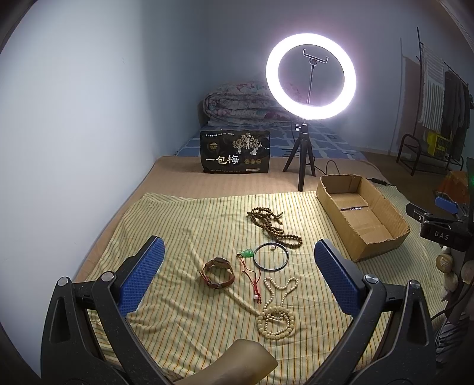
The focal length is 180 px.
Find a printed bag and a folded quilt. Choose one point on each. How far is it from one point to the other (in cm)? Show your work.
Printed bag: at (235, 150), depth ~ 61.0 cm
Folded quilt: at (237, 103), depth ~ 118.9 cm
Difference across the image ~ 46.7 cm
Depth difference = 118.9 - 61.0 = 57.9 cm
Straight-line distance = sqrt(difference across the image**2 + depth difference**2) = sqrt(46.7**2 + 57.9**2) = 74.4 cm
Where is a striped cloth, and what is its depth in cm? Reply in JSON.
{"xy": [183, 219], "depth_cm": 43.6}
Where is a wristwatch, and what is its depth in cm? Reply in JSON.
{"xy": [218, 272], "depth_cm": 31.8}
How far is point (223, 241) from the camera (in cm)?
38.2
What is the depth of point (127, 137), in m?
0.511
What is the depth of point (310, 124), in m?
1.375
